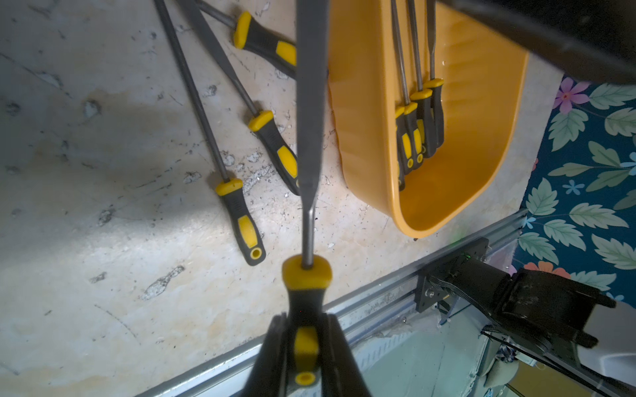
> How distant is the surface at (214,228) from the shallow yellow-orange tray at (464,171) (cm)?
22.6
> Which is closer: the shallow yellow-orange tray at (464,171), the surface at (208,274)?
surface at (208,274)
> What's the depth of the surface at (237,116) in this frame (cm)?
13.9
> distance from camera to the surface at (384,285) (cm)?
28.0
> Of the surface at (214,228) and the surface at (240,331), which has the smaller depth?
surface at (214,228)
